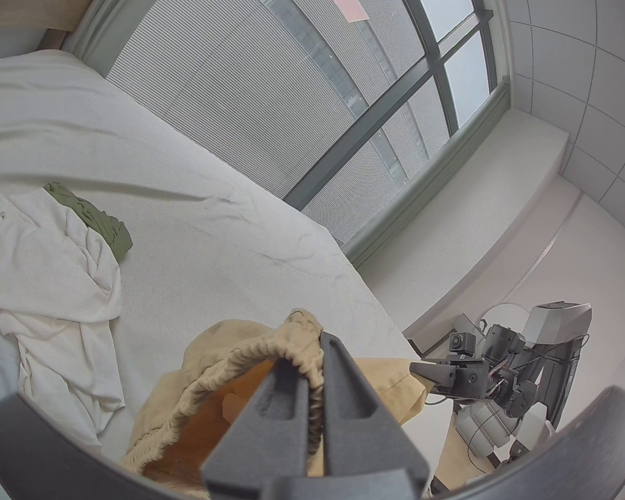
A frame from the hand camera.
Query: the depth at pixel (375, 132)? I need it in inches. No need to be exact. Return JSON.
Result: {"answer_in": 52}
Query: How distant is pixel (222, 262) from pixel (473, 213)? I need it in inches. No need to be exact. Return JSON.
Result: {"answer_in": 86}
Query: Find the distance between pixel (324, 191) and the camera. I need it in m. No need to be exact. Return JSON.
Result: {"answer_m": 1.54}
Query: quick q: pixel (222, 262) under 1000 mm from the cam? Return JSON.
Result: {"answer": true}
